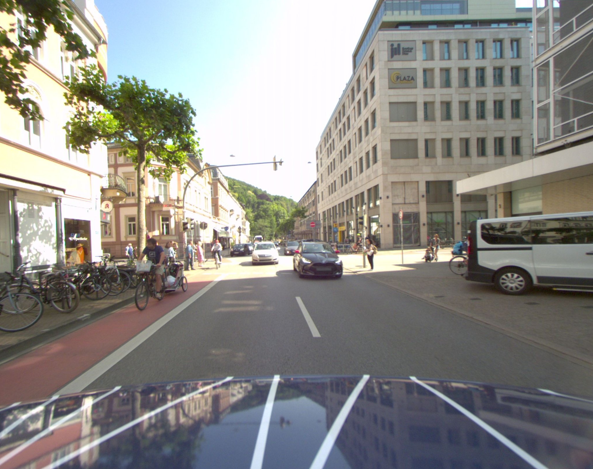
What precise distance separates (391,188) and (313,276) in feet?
76.5

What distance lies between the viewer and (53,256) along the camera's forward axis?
460 inches

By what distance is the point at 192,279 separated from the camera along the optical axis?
1216 centimetres

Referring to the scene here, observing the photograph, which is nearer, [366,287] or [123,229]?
[366,287]

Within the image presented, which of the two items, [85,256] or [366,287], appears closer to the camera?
[366,287]

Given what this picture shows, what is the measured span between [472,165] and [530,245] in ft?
102

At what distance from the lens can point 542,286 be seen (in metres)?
6.49

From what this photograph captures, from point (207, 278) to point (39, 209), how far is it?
8061 mm

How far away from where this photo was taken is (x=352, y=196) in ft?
141

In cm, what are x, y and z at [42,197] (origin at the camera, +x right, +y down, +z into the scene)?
(-1136, -164, 1104)

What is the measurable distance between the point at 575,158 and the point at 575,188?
3.57m

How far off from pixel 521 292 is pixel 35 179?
1749 cm

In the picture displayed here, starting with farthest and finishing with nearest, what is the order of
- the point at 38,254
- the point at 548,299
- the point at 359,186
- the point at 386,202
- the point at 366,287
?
the point at 359,186 > the point at 386,202 > the point at 38,254 > the point at 366,287 > the point at 548,299

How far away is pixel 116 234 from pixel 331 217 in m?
41.5

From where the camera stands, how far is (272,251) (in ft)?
55.9

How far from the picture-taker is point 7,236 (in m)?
9.60

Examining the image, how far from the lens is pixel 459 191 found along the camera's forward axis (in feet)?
53.7

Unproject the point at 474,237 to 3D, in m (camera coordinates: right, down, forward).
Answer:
(4.57, 0.08, 7.23)

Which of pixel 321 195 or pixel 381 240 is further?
pixel 321 195

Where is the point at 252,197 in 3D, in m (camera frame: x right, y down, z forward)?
(-8.26, -6.61, 48.11)

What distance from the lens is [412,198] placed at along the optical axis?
106ft

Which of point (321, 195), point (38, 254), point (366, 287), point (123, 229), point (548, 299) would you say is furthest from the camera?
point (321, 195)

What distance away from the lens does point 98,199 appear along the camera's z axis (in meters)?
14.8
